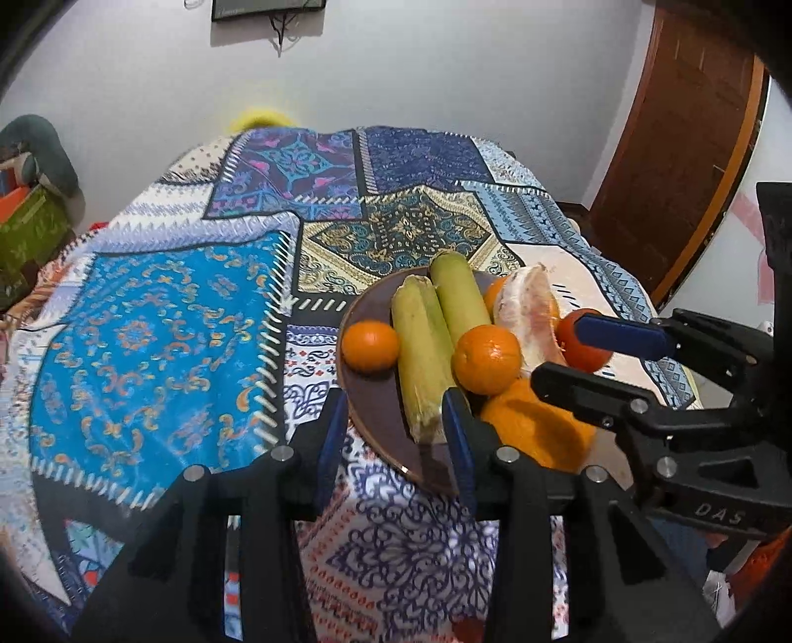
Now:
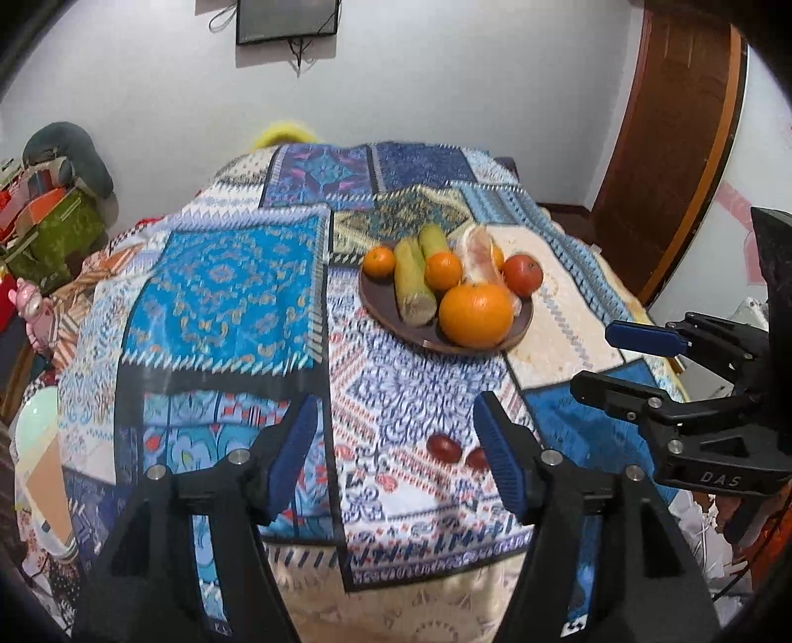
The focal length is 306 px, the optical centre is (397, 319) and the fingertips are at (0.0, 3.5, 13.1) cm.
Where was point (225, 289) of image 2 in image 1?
[137, 365]
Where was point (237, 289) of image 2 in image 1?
[154, 365]
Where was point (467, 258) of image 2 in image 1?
[521, 326]
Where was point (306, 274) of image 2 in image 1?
[251, 341]
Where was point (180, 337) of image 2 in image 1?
[85, 447]
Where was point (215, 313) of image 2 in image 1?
[124, 410]
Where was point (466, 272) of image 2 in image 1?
[520, 353]
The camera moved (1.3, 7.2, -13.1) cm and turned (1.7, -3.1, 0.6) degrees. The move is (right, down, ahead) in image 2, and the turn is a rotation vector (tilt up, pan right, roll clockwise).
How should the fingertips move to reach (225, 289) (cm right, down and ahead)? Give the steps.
In image 1: (137, 365)
Lens distortion: too large to triangulate
Estimated depth ≈ 29.6 cm
Right of the camera ≈ -18.8 cm
Down from the camera ≈ -3.3 cm
Offset = (right, down, depth) - fingertips = (-18.8, -3.3, 29.6) - (0.0, 3.5, 13.1) = (-18.8, -6.8, 16.5) cm
Between the fingers? no
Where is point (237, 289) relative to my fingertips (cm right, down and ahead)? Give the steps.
In image 1: (154, 365)
Lens distortion: too large to triangulate
Estimated depth ≈ 30.3 cm
Right of the camera ≈ -17.6 cm
Down from the camera ≈ -3.3 cm
Offset = (right, down, depth) - fingertips = (-17.6, -3.3, 30.3) - (0.0, 3.5, 13.1) = (-17.6, -6.8, 17.2) cm
Between the fingers? no
